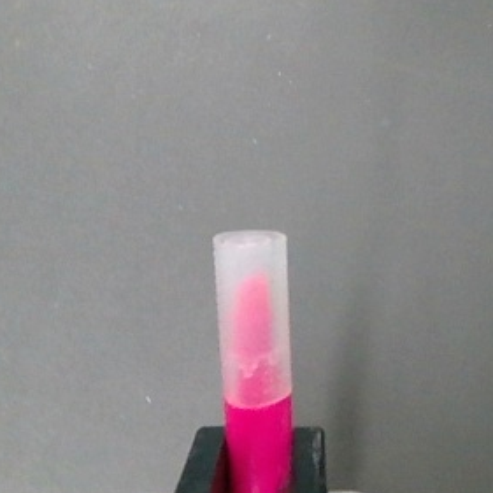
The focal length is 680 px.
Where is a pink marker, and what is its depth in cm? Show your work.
Pixel: (251, 260)
Opposite edges: (227, 445), (290, 441)
Apparent size = sqrt((290 - 227)^2 + (445 - 441)^2) = 63 px
Physical size ≈ 1.4 cm
Depth = focal length * physical size / apparent size = 680 * 1.4 / 63 = 15.1 cm
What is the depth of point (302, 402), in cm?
35.6
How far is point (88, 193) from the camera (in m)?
0.377
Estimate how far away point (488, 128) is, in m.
0.436
